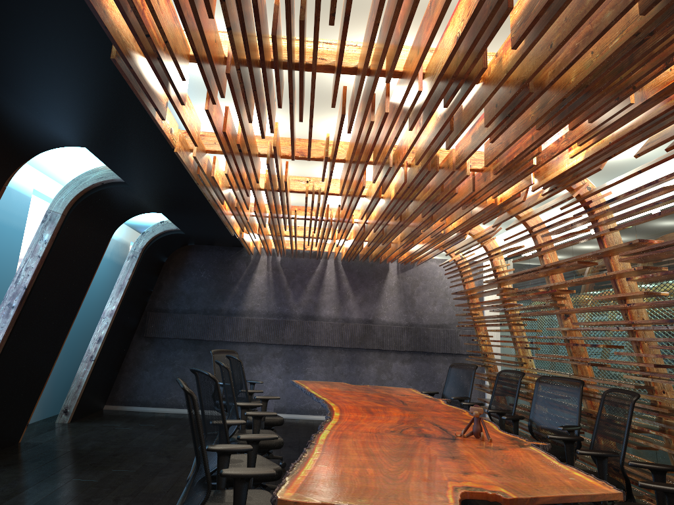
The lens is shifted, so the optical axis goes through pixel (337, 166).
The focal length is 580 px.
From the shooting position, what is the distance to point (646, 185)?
4.27 meters

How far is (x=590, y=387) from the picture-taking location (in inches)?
224

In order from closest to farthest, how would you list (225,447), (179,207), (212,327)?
(225,447) < (179,207) < (212,327)

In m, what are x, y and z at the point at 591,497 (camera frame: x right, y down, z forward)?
(1.29, 1.68, 2.93)

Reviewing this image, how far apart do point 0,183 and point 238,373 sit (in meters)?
3.28

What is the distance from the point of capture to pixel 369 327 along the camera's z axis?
11.1 m

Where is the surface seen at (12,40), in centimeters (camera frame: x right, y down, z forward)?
(-186, -72, 331)

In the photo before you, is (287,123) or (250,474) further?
(287,123)

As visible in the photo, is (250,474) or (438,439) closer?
(250,474)

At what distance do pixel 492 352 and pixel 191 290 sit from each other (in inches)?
224

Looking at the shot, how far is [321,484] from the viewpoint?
2.82 m

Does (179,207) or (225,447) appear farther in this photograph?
(179,207)

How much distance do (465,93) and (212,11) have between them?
5.03 ft

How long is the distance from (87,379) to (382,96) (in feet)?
25.3

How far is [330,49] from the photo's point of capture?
3.53m

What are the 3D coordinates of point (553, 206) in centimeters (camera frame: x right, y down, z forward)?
(210, 40, 560)

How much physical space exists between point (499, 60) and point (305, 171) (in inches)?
183

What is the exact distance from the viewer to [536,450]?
160 inches

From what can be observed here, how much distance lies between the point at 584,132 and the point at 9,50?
3.68m

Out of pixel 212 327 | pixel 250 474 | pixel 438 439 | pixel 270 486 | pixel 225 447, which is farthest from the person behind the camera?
pixel 212 327

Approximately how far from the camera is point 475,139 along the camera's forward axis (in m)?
4.30

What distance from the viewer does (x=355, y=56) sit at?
3.53 m

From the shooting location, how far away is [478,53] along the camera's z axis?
289cm
